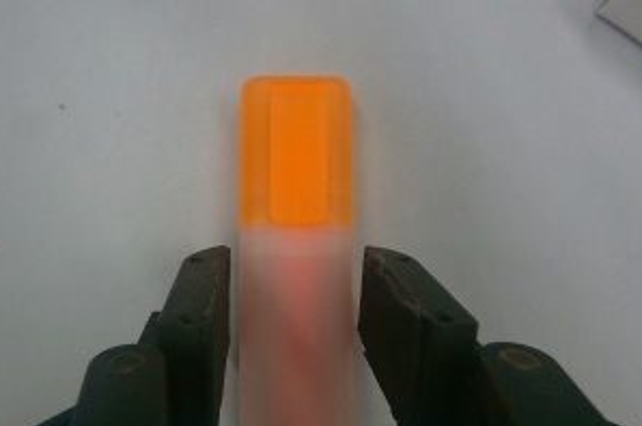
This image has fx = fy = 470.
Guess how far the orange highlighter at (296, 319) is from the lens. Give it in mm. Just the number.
88
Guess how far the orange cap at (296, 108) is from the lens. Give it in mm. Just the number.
106
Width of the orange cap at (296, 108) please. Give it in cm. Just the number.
2.5
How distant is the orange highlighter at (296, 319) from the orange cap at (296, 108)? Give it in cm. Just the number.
4.9
